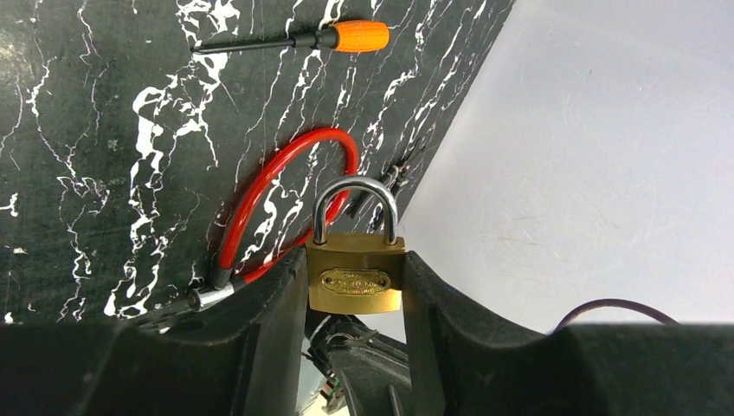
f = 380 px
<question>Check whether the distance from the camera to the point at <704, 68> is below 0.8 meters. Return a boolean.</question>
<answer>true</answer>
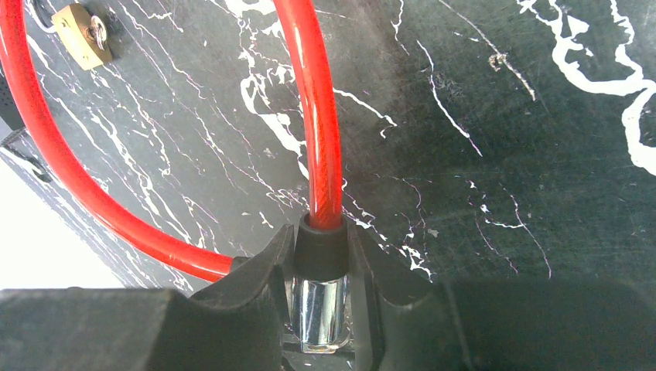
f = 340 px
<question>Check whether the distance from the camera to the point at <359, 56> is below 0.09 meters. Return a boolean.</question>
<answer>false</answer>
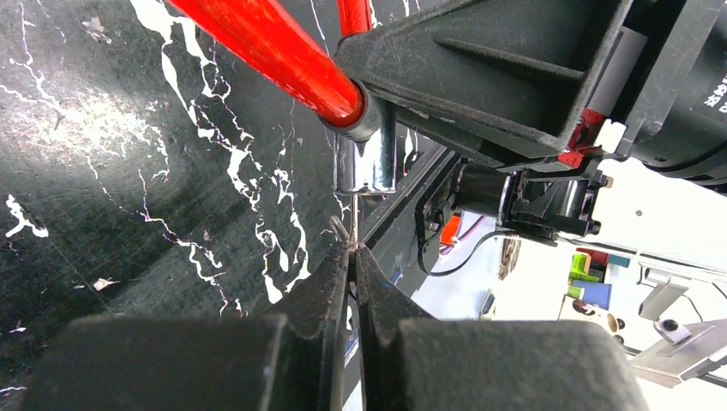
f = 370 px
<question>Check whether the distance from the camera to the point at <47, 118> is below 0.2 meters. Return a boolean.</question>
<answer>true</answer>
